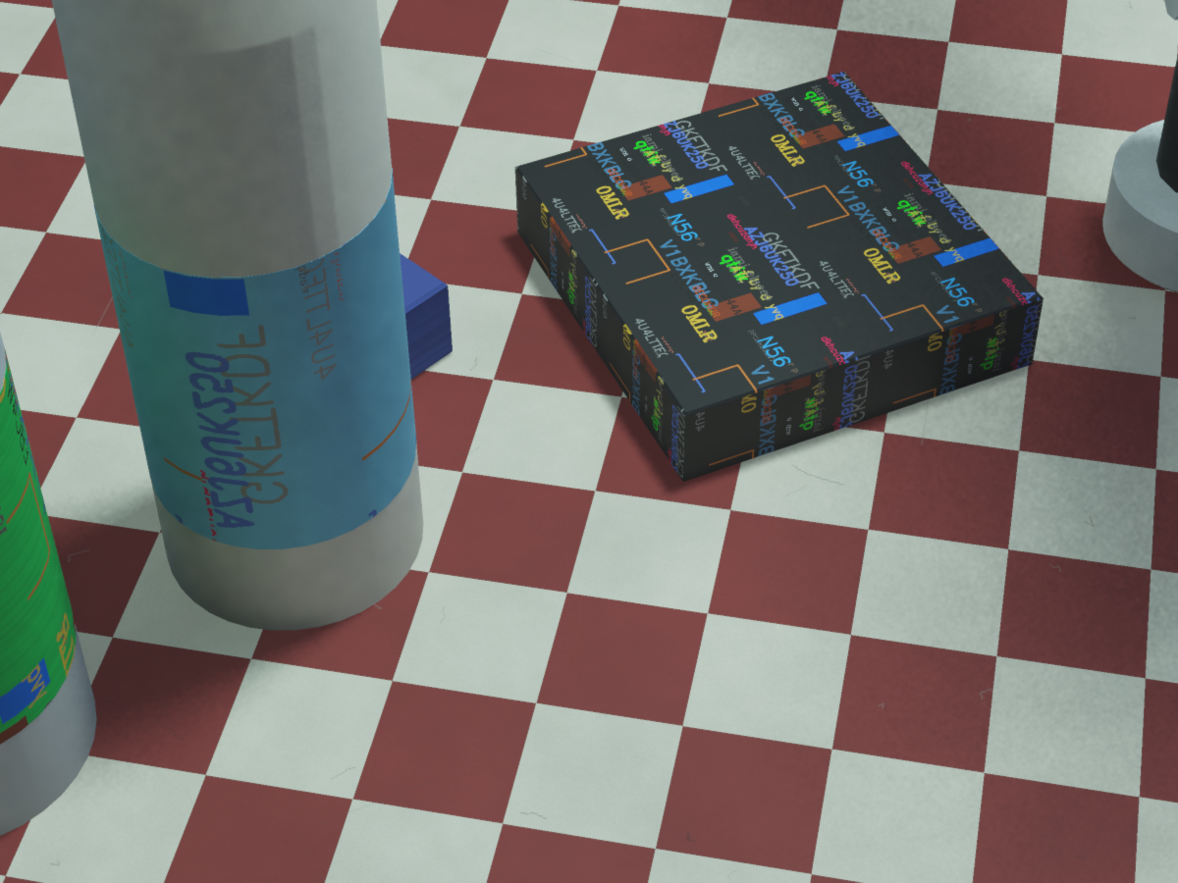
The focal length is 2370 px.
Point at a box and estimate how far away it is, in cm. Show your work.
Pixel: (773, 272)
Endpoints: (582, 329), (958, 203)
Size in the image = √((958 - 582)² + (329 - 203)²) = 397 px
Physical size ≈ 14.7 cm
Depth = focal length × physical size / size in the image = 2370 × 14.7 / 397 = 87.8 cm
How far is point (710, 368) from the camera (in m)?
0.816
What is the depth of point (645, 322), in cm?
83.2
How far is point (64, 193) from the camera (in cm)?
93.9
